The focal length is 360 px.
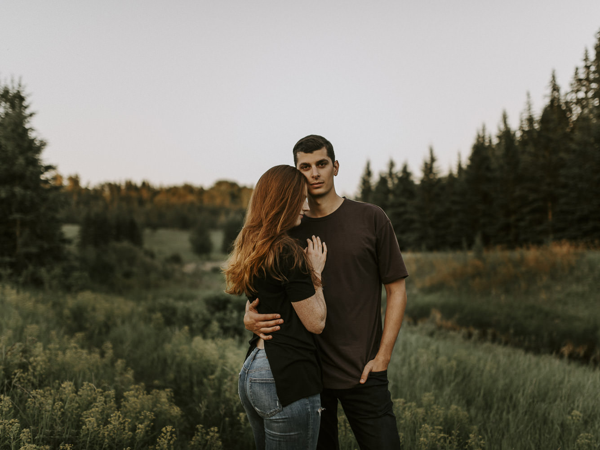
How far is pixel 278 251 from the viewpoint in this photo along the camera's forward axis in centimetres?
197

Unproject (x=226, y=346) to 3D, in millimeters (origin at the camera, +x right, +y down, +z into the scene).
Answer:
(-1488, 2477, 7414)

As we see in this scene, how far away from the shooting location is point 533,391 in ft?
17.4

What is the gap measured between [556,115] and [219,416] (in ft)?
166

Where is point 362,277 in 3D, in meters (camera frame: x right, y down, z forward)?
(0.43, 0.35, 2.42)

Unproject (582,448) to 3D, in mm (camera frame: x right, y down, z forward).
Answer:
(2864, 2271, 3563)

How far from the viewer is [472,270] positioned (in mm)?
21825

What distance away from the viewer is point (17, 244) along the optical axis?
1930 cm

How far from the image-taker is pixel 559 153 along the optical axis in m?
31.6

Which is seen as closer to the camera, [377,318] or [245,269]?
[245,269]

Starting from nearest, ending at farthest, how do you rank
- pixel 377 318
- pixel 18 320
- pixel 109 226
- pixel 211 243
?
1. pixel 377 318
2. pixel 18 320
3. pixel 109 226
4. pixel 211 243

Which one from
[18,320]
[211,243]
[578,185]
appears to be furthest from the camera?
[211,243]

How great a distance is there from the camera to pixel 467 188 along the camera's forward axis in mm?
38133

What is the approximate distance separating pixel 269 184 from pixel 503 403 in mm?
5074

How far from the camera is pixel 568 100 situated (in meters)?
49.1

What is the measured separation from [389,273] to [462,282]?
71.2 feet

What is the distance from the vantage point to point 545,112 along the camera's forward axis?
139ft

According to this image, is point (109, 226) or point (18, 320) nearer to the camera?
point (18, 320)

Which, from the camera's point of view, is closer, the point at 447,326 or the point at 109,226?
the point at 447,326

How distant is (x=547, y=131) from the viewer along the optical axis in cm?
4050

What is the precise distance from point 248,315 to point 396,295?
0.97 m

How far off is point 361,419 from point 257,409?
0.74 meters

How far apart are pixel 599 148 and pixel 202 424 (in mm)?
33471
